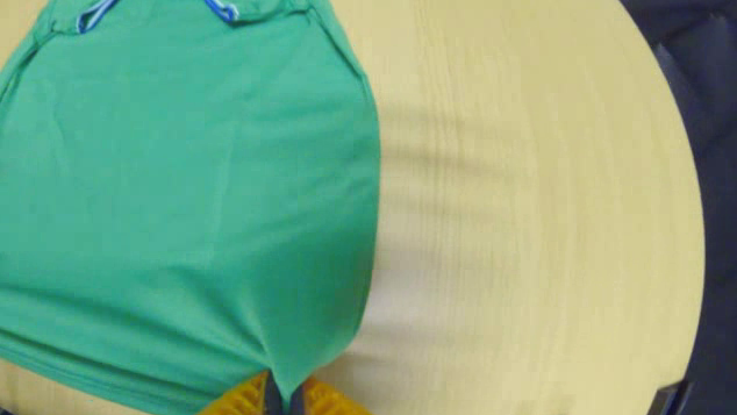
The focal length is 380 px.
Measured from the camera, the spot at pixel (365,258) is 218mm away.
The camera's distance to the spot at pixel (509,15) comes out to 294mm.
The 3D distance between the spot at pixel (294,93) and the spot at pixel (169,16) comes to 153mm.
The range from the camera to the spot at pixel (169,16) is 249mm.
